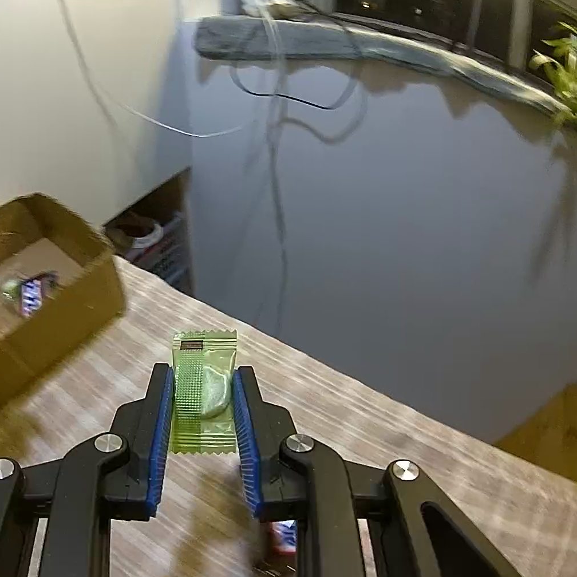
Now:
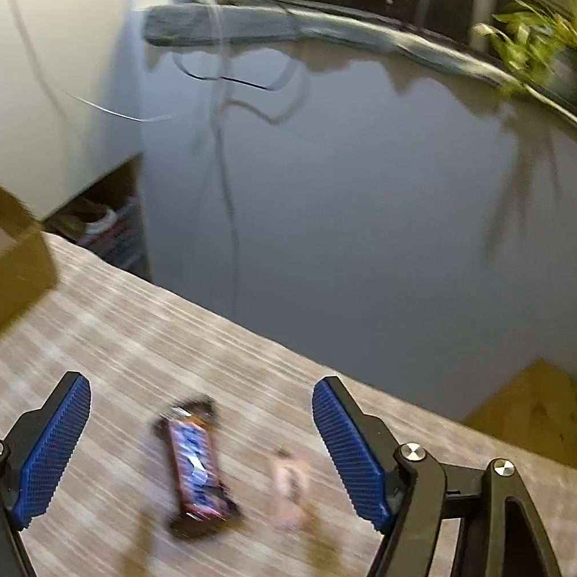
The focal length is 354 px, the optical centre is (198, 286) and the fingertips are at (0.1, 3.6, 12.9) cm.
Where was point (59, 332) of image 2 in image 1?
[129, 363]
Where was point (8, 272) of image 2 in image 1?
[77, 300]
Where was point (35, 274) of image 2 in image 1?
[104, 302]
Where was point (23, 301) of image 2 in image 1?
[89, 329]
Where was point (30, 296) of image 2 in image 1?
[97, 324]
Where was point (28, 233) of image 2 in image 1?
[100, 259]
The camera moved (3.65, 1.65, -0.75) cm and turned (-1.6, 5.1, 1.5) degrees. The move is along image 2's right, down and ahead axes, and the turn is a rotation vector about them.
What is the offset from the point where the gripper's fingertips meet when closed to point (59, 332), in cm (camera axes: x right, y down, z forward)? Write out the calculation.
Match in image 1: (129, 363)
Lens distortion: too large to triangulate
Depth ≈ 26.0 cm
Right of the camera ≈ -10.9 cm
Down from the camera ≈ 3.6 cm
Offset = (right, down, depth) - fingertips = (-10.9, 3.6, 26.0) - (0.1, 3.6, 12.9) = (-11.0, 0.0, 13.1) cm
Between the fingers? no
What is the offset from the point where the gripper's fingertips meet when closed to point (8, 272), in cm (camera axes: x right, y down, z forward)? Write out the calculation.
Match in image 1: (77, 300)
Lens distortion: too large to triangulate
Depth ≈ 24.0 cm
Right of the camera ≈ -14.3 cm
Down from the camera ≈ -1.1 cm
Offset = (right, down, depth) - fingertips = (-14.3, -1.1, 24.0) - (0.1, 3.6, 12.9) = (-14.4, -4.7, 11.1) cm
Between the fingers? no
